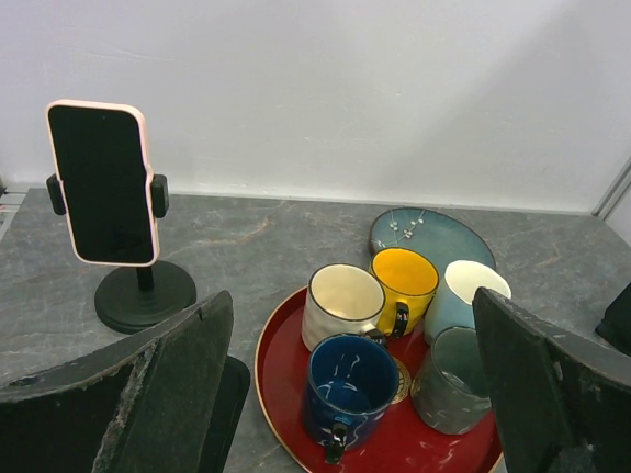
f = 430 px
the on-screen vertical direction for getting the pale blue mug near [452, 304] to the pink phone is up
Considering only the image's vertical axis, the way the pink phone lies from the black round-based phone stand near [135, 299] is up.
Toward the dark blue mug near [352, 373], the black round-based phone stand near [135, 299] must move in the image in this vertical direction: down.
Horizontal side of the fingertips where the black round-based phone stand near [135, 299] appears: left
